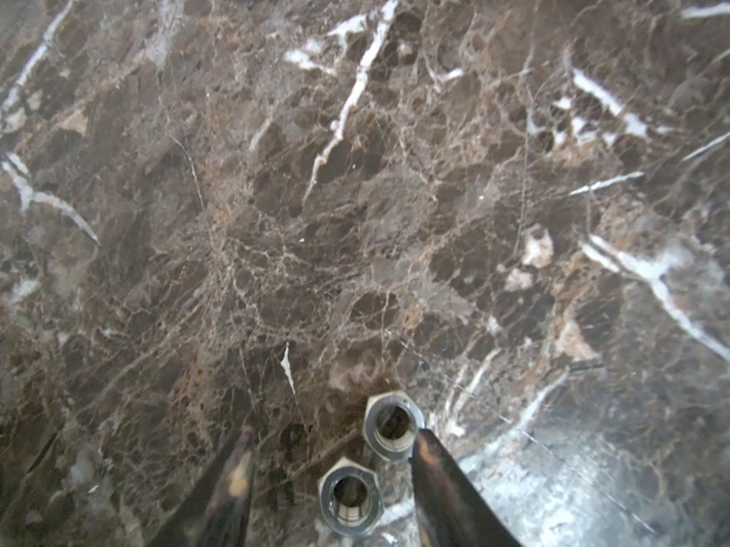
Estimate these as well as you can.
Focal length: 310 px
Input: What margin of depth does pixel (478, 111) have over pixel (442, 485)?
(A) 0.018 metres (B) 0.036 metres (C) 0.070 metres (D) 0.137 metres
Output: C
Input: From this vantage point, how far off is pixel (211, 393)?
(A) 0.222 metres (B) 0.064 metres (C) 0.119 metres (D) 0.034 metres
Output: C
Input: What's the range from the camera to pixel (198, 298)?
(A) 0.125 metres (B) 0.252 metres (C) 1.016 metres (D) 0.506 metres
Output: A
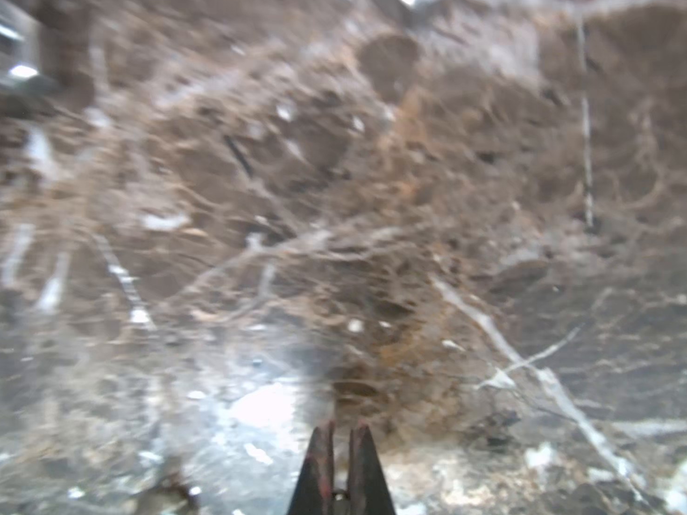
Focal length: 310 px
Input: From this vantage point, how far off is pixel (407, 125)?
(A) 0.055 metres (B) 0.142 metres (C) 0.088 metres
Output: C
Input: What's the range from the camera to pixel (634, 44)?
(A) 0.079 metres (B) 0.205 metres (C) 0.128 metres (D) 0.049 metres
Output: A
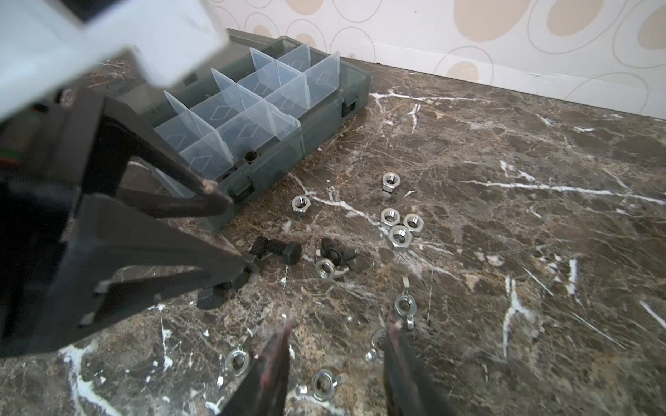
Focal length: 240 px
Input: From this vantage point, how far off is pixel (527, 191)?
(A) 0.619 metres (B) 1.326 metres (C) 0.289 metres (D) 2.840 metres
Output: C
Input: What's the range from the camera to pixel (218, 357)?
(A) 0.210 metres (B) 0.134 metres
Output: A
